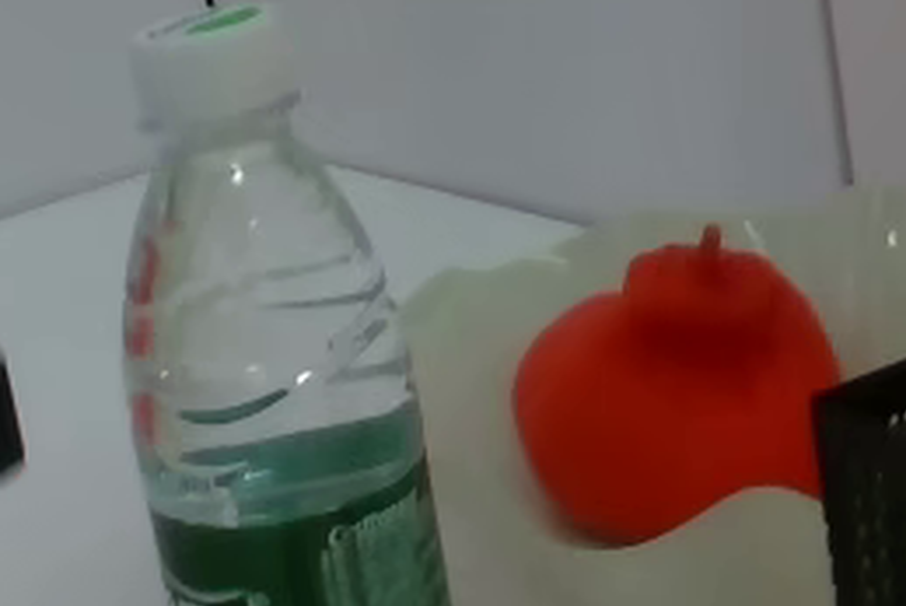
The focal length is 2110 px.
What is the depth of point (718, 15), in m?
0.743
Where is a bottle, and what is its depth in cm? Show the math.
Position in the image: (288, 488)
Edges: (139, 457), (418, 408)
Size in pixels = √((418 - 139)² + (457 - 408)²) = 283 px
Real size ≈ 5.8 cm
Depth = focal length · real size / size in pixels = 2110 · 5.8 / 283 = 43.2 cm
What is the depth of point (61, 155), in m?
1.017
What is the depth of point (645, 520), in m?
0.543
